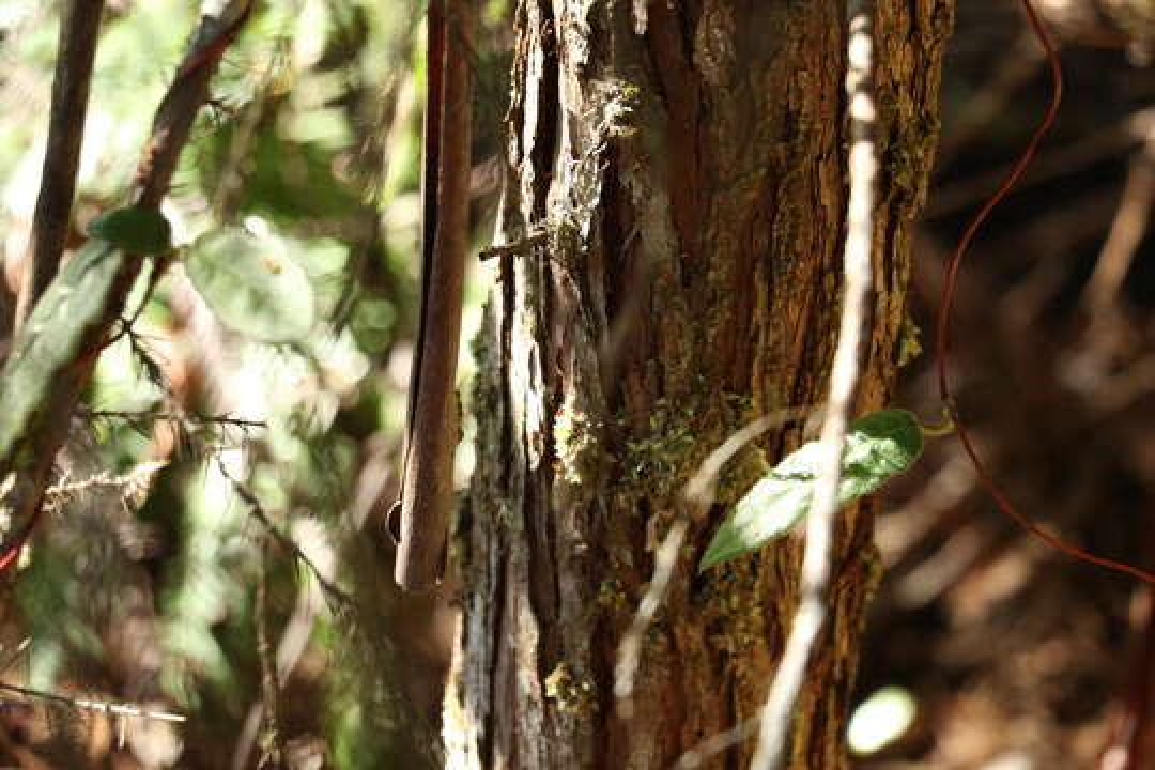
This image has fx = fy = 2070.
(1) Distance of the small green leaflet at pixel (796, 482) from the lens (centimetres)? Answer in a sentence.
Solution: Its depth is about 49.1 cm.
(2) From where this photo was taken, how far away is the thin twig at pixel (674, 546) (centimetres)? Answer in a sentence.
Solution: It's 50.6 cm away.
(3) Could you work out the distance between the small green leaflet at pixel (796, 482) and the thin twig at pixel (674, 546) (centimetres)? Tell me briefly.
Solution: Straight line: 3.6 cm.
(4) What's the camera depth reading for the spot at pixel (606, 35) (centimetres)? Tell me briefly.
Solution: Roughly 51.0 cm.
